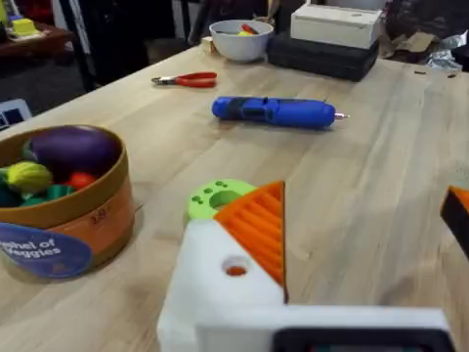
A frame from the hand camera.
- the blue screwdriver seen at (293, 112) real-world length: 23.8 cm
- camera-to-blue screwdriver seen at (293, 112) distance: 57.5 cm
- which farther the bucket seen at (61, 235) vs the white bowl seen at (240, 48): the white bowl
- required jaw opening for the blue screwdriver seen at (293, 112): 4.1 cm
